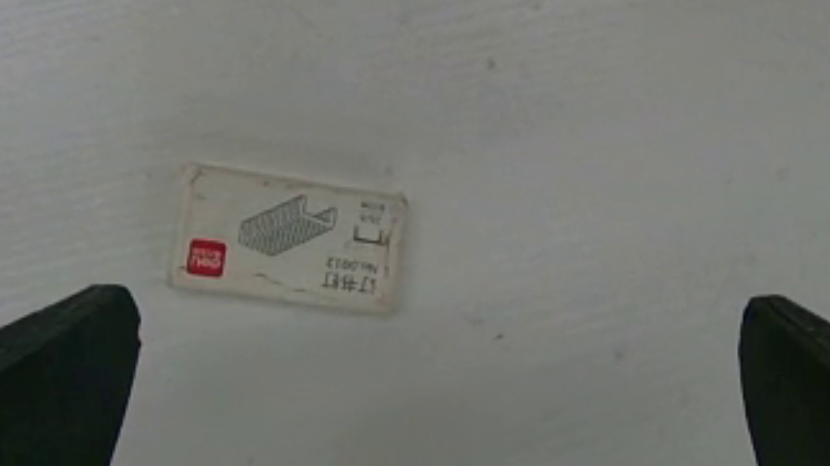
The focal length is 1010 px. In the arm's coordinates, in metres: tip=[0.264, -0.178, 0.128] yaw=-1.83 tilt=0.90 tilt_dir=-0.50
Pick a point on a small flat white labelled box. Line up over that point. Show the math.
Small flat white labelled box: pixel (288, 239)
Spot straight below the gripper: (329, 258)
Gap right in the picture: about -0.010 m
Gap up in the picture: about 0.005 m
Picture right, in the arm's axes = (cos(yaw), sin(yaw)) = (cos(-1.83), sin(-1.83)) = (-0.256, -0.967)
Picture up, in the arm's axes = (-sin(yaw), cos(yaw)) = (0.967, -0.256)
Move = gap right * picture right + gap up * picture up = -0.010 * (-0.256, -0.967) + 0.005 * (0.967, -0.256) = (0.007, 0.008) m
Goal = tip + move = (0.264, -0.178) + (0.007, 0.008) = (0.271, -0.170) m
Length of the move = sqrt(0.007^2 + 0.008^2) = 0.011 m
Lined up to begin with (within 0.02 m)? 0.011 < 0.02, so yes
